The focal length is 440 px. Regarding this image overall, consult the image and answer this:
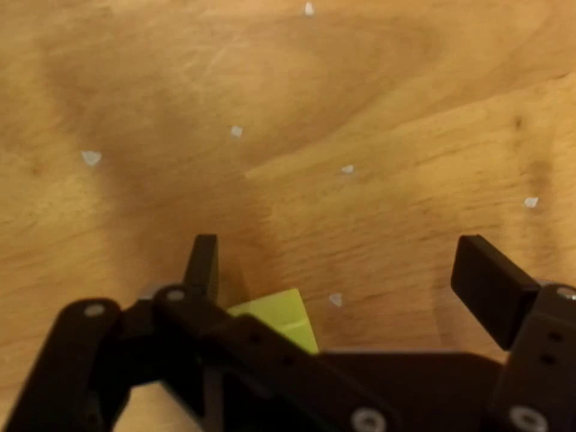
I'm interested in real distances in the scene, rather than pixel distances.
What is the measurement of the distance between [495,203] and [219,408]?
15.0 cm

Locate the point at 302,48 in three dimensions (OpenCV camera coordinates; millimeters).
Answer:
(6, -70, 186)

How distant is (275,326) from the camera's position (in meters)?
0.17

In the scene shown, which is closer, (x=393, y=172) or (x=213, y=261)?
(x=213, y=261)

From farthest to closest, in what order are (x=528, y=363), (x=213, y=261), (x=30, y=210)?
(x=30, y=210)
(x=213, y=261)
(x=528, y=363)

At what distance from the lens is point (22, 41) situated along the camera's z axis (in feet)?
0.58

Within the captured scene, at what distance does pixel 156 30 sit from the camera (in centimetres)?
18.1

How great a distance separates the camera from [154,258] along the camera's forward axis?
187 millimetres

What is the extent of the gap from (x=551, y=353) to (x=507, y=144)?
0.406 feet

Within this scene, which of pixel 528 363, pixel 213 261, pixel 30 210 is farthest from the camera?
pixel 30 210

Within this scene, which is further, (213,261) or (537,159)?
(537,159)

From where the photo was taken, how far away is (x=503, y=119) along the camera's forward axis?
0.632 ft

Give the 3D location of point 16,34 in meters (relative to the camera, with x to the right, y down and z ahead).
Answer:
(-0.113, -0.076, 0.177)

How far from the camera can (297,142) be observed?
188mm

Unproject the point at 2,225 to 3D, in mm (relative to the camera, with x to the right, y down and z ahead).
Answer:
(-123, 4, 182)

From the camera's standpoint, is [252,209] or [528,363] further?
[252,209]

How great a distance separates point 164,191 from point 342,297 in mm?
90

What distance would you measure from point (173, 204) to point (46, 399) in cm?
11.6

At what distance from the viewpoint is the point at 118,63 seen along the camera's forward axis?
0.18 metres

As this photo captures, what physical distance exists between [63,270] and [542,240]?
208mm

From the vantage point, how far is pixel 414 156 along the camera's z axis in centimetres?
19.1

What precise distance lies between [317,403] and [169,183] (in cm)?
13.4

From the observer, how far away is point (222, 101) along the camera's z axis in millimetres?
185
